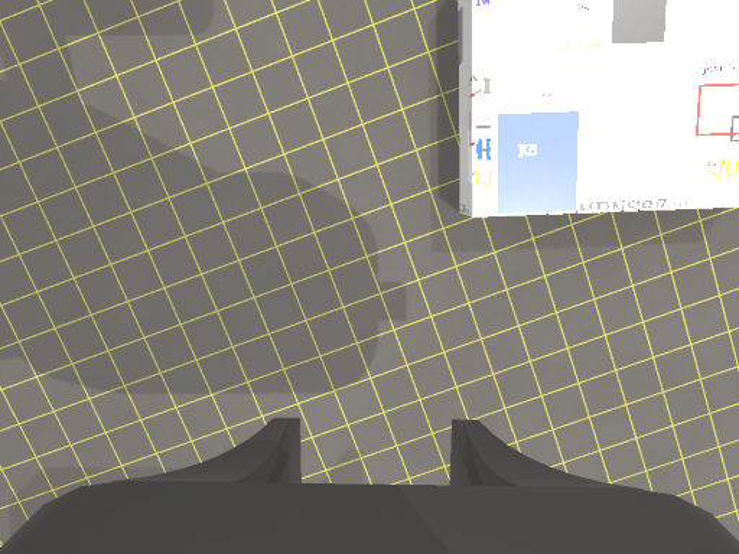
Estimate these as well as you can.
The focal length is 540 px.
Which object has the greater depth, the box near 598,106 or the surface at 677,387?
The surface at 677,387
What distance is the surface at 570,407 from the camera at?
189 millimeters
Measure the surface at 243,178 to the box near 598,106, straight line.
107 millimeters
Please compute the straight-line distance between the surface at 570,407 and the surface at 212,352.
125 millimeters
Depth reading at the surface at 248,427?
189 millimeters
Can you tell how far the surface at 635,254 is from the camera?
180 millimeters
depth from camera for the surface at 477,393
188 millimeters
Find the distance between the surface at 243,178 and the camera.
175 millimeters
